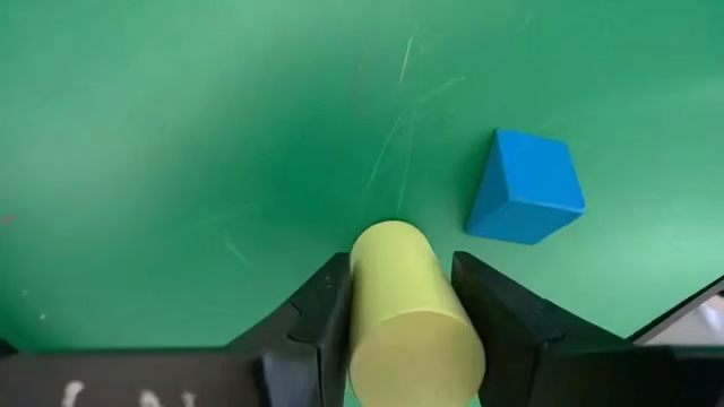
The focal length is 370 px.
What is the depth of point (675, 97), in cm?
13.2
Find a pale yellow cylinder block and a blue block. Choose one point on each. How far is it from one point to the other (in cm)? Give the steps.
Pale yellow cylinder block: pixel (413, 328), depth ≈ 7.2 cm
Blue block: pixel (525, 188), depth ≈ 11.2 cm
Difference across the image ≈ 4.9 cm
Depth difference = 11.2 − 7.2 = 4.0 cm
Total distance = √(difference across the image² + depth difference²) = √(4.9² + 4.0²) = 6.3 cm
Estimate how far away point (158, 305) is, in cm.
11.1
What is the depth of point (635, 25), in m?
0.12
